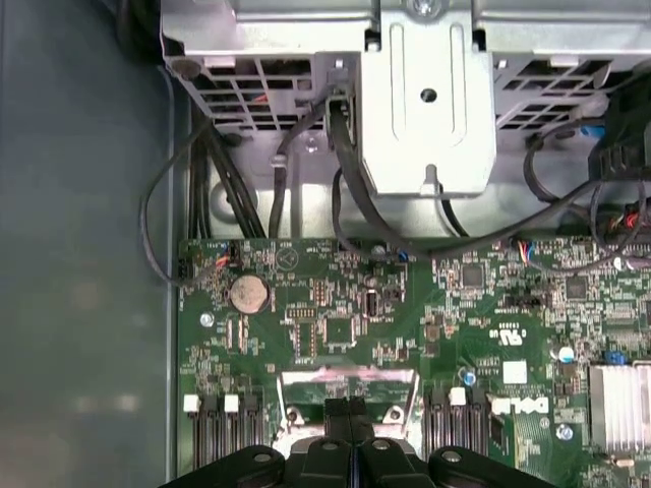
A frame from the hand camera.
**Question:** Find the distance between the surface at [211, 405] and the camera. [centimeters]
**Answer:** Approximately 20.1 cm.

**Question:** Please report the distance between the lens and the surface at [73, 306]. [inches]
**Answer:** 5.3 in from the camera.

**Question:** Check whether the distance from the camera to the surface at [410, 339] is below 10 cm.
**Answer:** nope

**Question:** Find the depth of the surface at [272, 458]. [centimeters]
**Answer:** I'd say 9.7 cm.

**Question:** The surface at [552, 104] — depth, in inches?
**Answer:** Estimated at 7.7 in.

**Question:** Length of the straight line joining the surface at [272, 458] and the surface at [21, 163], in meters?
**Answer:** About 0.106 m apart.

